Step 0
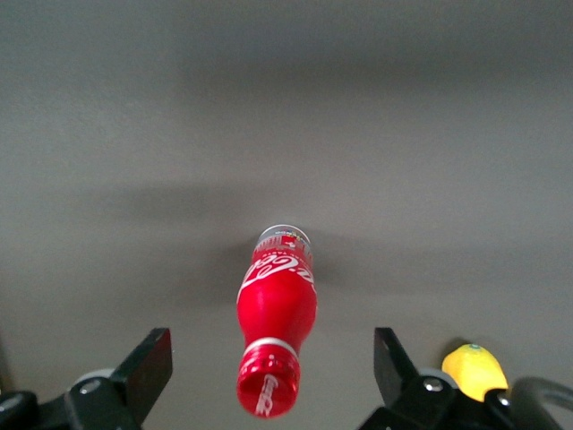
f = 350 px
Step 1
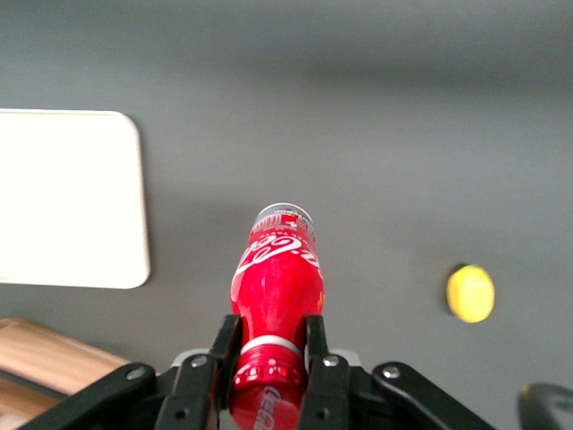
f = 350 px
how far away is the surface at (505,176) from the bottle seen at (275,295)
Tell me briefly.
46.0cm
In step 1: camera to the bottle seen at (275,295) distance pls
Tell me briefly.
Roughly 14.8cm from the viewpoint.
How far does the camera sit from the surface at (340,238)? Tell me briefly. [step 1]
50.8cm, roughly.
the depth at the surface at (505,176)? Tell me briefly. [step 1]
The camera is 47.8cm from the surface at (505,176).
